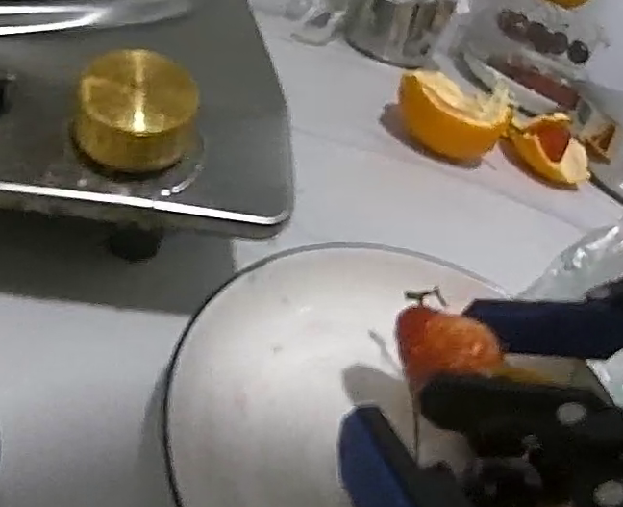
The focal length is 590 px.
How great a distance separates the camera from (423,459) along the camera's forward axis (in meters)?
0.202

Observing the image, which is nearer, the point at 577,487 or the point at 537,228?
the point at 577,487

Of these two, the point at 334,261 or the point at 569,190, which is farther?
the point at 569,190

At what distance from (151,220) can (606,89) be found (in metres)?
0.526

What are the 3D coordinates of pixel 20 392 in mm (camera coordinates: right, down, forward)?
(-96, 48, 177)

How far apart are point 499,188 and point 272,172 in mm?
278

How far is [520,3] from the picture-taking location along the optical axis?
57.6cm

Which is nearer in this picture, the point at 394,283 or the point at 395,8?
the point at 394,283

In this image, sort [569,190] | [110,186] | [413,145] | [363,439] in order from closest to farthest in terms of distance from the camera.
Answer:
[363,439] < [110,186] < [413,145] < [569,190]

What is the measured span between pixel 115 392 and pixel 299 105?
0.296 m

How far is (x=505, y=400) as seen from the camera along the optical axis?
0.152m

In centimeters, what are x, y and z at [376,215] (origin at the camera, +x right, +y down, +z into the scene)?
(3.8, -2.2, 33.9)

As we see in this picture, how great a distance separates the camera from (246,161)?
201 mm

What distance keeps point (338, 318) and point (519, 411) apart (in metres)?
0.103

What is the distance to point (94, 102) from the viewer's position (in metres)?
0.161

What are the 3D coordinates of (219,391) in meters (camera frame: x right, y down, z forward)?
(-0.029, 0.045, 0.187)

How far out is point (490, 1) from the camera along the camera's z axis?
61.1 centimetres

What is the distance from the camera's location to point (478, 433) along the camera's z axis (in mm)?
157

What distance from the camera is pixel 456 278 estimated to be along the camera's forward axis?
0.253 meters

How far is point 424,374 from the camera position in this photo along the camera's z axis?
174 mm

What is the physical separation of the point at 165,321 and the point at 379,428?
0.447ft

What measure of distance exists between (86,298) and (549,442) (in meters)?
0.175

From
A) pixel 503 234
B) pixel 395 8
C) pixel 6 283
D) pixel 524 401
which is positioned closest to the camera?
pixel 524 401
